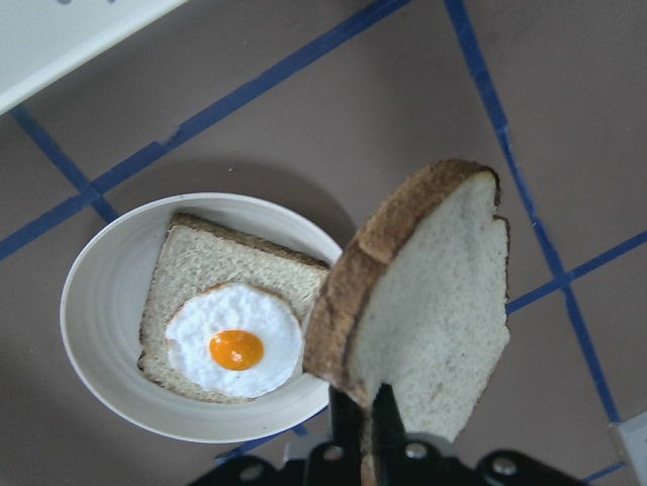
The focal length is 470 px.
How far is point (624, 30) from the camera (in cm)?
28.5
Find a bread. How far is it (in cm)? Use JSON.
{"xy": [407, 316], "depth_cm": 15.0}
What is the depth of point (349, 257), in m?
0.140
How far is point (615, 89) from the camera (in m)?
0.300
